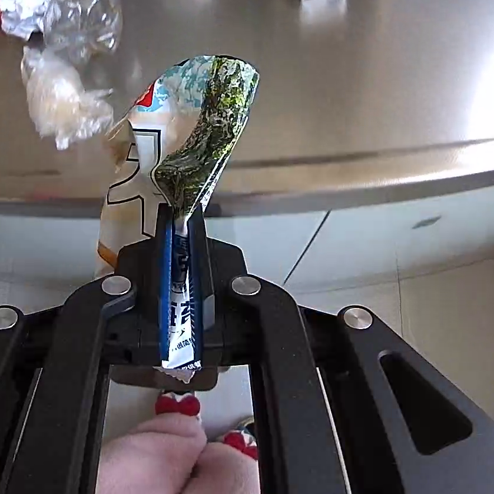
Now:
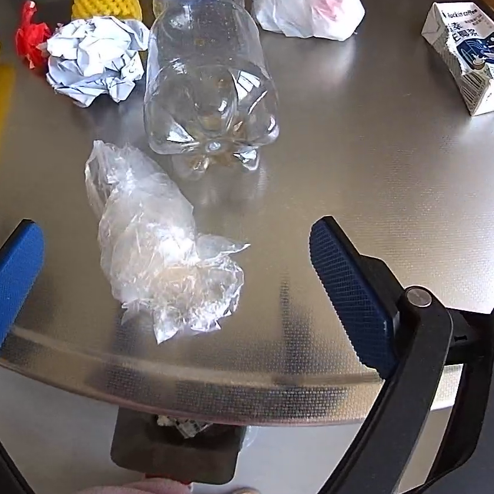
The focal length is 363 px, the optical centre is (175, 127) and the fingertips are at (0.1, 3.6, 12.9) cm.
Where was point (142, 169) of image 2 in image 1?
[50, 58]
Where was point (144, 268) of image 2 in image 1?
[48, 107]
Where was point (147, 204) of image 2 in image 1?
[49, 71]
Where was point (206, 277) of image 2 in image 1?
[87, 111]
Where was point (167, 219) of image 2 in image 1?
[60, 77]
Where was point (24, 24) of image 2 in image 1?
out of view
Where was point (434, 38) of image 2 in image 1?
out of view
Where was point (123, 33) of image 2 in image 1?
out of view
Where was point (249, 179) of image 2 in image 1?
[128, 66]
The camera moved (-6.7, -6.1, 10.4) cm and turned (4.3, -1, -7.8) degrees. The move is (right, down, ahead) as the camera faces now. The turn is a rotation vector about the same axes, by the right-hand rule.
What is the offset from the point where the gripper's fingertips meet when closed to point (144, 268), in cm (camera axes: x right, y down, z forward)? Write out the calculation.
In image 1: (48, 107)
Lens distortion: small
With the camera's turn undone = (48, 107) rotated by (-4.3, 1, 7.8) degrees = (57, 118)
Shift in y = 118 − 268 = -150 px
Pixels from centre = 118 − 127 = -9 px
Depth = (focal length × move down − pixels from centre × move ahead) ÷ shift = (363 × (-6.1) − (-9) × 10.4) ÷ (-150) = (-2214.3 − (-93.6)) ÷ (-150) = -2120.7 ÷ (-150) = 14.1 cm
Right of the camera ≈ -1.3 cm
Down from the camera ≈ 5.8 cm
From the fingertips = (right, down, depth) − fingertips = (-1.3, 5.8, 14.1) − (0.1, 3.6, 12.9) = (-1.4, 2.2, 1.2) cm
Would closing now pinch that exact spot? no
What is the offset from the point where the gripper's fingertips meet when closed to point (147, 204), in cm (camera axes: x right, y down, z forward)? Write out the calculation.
In image 1: (49, 71)
Lens distortion: small
With the camera's turn undone = (49, 71) rotated by (-4.3, 1, 7.8) degrees = (64, 83)
Shift in y = 83 − 204 = -121 px
Pixels from centre = 83 − 127 = -44 px
Depth = (focal length × move down − pixels from centre × move ahead) ÷ shift = (363 × (-6.1) − (-44) × 10.4) ÷ (-121) = (-2214.3 − (-457.6)) ÷ (-121) = -1756.7 ÷ (-121) = 14.5 cm
Right of the camera = (x − centre x) × depth ÷ focal length = (147 − 175) × 14.5 ÷ 363 = -1.1 cm
Down from the camera = (y − centre y) × depth ÷ focal length = (204 − 127) × 14.5 ÷ 363 = 3.1 cm
From the fingertips = (right, down, depth) − fingertips = (-1.1, 3.1, 14.5) − (0.1, 3.6, 12.9) = (-1.2, -0.5, 1.6) cm
Would closing now pinch that exact spot? no
